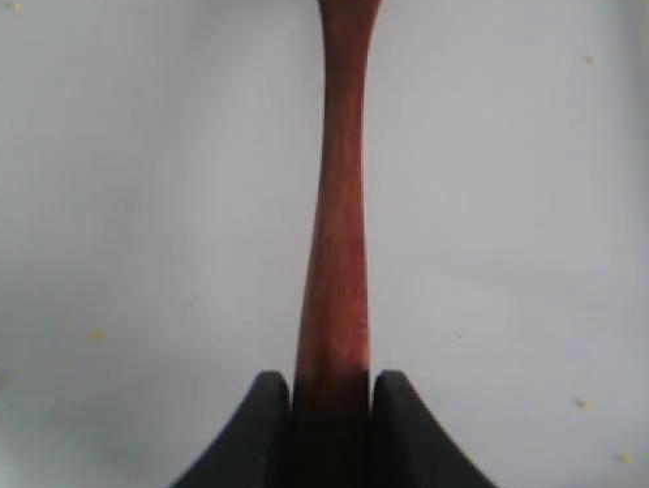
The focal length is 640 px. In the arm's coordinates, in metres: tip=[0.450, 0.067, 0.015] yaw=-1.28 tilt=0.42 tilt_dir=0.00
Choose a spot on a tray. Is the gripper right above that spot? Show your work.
Tray: pixel (120, 112)
Going straight down, the gripper lands at: (330, 418)
Error right in the image ≈ -0.044 m
Error up in the image ≈ 0.060 m
Image right, in the arm's axes = (cos(yaw), sin(yaw)) = (cos(-1.28), sin(-1.28)) = (0.287, -0.958)
Image up, in the arm's axes = (-sin(yaw), cos(yaw)) = (0.958, 0.287)
Move = error right × image right + error up × image up = -0.044 × (0.287, -0.958) + 0.060 × (0.958, 0.287) = (0.045, 0.059) m
Goal = tip + move = (0.450, 0.067) + (0.045, 0.059) = (0.495, 0.126) m
Distance to move = √(0.045² + 0.059²) = 0.074 m
Lined up (within 0.02 m)? 0.074 ≥ 0.02, so no
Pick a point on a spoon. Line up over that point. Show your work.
Spoon: pixel (329, 445)
Going straight down, the gripper lands at: (330, 418)
Error right in the image ≈ -0.003 m
Error up in the image ≈ 0.000 m
Image right, in the arm's axes = (cos(yaw), sin(yaw)) = (cos(-1.28), sin(-1.28)) = (0.287, -0.958)
Image up, in the arm's axes = (-sin(yaw), cos(yaw)) = (0.958, 0.287)
Move = error right × image right + error up × image up = -0.003 × (0.287, -0.958) + 0.000 × (0.958, 0.287) = (-0.001, 0.003) m
Goal = tip + move = (0.450, 0.067) + (-0.001, 0.003) = (0.449, 0.070) m
Distance to move = √((-0.001)² + 0.003²) = 0.003 m
Lined up before moving (within 0.02 m)? 0.003 < 0.02, so yes
